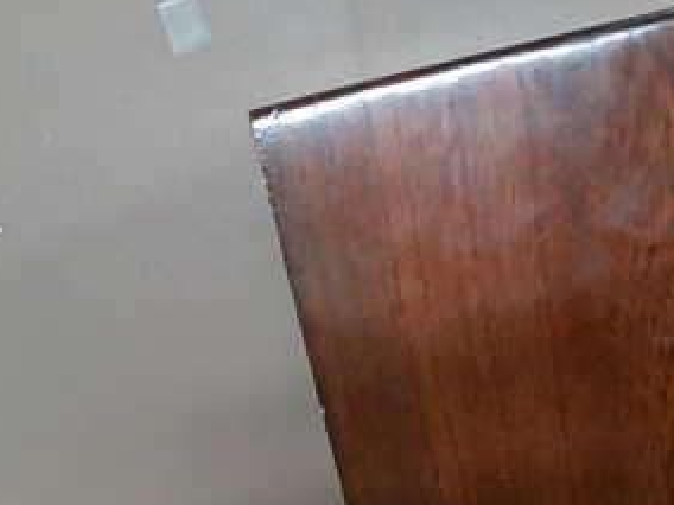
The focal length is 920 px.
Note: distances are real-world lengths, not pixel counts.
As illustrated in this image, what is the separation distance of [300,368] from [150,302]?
0.099 metres

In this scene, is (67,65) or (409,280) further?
(67,65)

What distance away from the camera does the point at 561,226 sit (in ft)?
1.080

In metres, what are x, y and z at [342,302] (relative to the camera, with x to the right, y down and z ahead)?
(0.002, 0.019, 0.339)

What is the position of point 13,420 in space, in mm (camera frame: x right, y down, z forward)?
(-203, 106, 575)

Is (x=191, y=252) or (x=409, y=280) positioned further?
(x=191, y=252)

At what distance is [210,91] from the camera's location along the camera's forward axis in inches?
21.44

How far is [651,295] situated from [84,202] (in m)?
0.352

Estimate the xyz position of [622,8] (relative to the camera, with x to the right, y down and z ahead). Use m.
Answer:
(0.159, -0.134, 0.518)

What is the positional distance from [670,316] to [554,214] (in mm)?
57

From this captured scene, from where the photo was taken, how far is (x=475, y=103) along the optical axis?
328 mm

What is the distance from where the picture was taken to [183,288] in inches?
21.92

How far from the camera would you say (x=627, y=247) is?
328 mm

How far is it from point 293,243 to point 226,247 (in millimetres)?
219

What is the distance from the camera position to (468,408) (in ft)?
1.110

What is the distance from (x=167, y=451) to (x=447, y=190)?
0.313 meters

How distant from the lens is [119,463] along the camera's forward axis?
0.571 metres

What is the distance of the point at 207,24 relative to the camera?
21.30 inches

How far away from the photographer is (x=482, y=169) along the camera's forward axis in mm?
330

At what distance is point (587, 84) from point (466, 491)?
155 millimetres

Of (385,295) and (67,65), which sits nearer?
(385,295)
